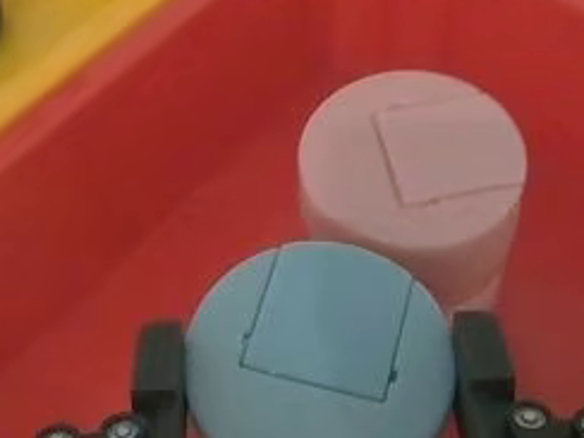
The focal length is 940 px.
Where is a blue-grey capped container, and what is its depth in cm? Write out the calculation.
Location: (317, 393)
Endpoints: (187, 394), (453, 380)
Apparent size = sqrt((453 - 187)^2 + (394 - 380)^2) = 266 px
Real size ≈ 4.5 cm
Depth = focal length * real size / apparent size = 940 * 4.5 / 266 = 15.9 cm
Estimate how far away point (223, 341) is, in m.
0.165
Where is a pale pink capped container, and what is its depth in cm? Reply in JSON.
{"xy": [412, 185], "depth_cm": 20.0}
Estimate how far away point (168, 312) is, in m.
0.278
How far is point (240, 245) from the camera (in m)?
0.290
